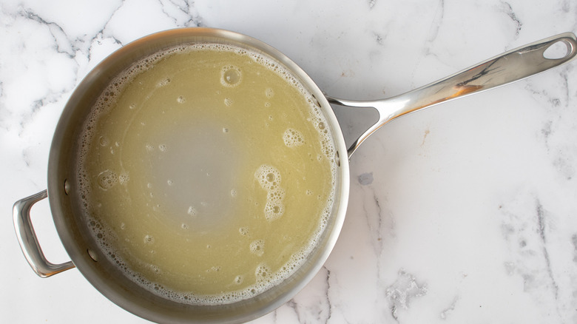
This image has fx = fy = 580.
what is distance of the pan handle at <32, 238> to the camera
In cm, please.

53.7

Tell me the distance between the camera and the surface at <228, 192>. In cm, please.

58.6

dist the surface at <427, 163> to the pan handle at <32, 238> in cm?

39.8

